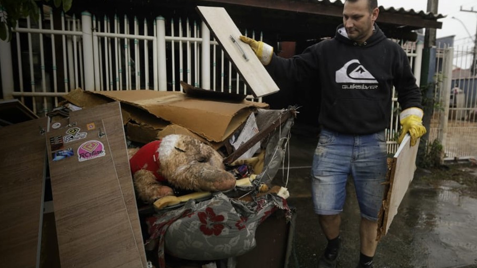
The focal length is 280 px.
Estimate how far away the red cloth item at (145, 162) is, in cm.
179.4
